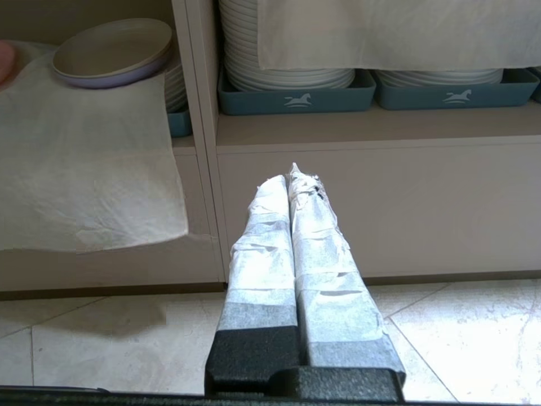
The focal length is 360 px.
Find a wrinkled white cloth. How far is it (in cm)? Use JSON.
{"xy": [37, 164], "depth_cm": 54.5}
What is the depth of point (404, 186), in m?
0.60
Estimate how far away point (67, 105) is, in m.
0.53
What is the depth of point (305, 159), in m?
0.56
